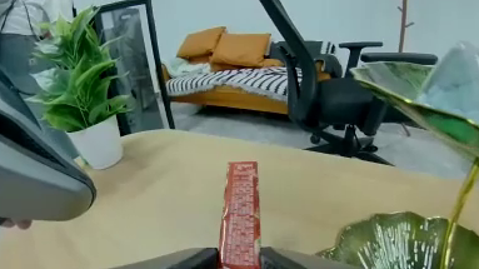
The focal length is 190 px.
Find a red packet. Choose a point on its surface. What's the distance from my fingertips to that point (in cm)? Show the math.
Where the fingertips would meet: pixel (227, 245), depth ≈ 10.7 cm
Red packet: pixel (239, 233), depth ≈ 11.9 cm
Forward = object depth - fingertip depth = 11.9 - 10.7 = 1.2 cm
Right of the fingertips ≈ 0.7 cm
Down from the fingertips ≈ -0.3 cm
Total distance = √(forward² + right² + down²) = √(1.2² + 0.7² + (-0.3)²) = 1.4 cm
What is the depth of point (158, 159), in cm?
36.3
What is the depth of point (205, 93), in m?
1.607
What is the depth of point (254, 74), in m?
1.458
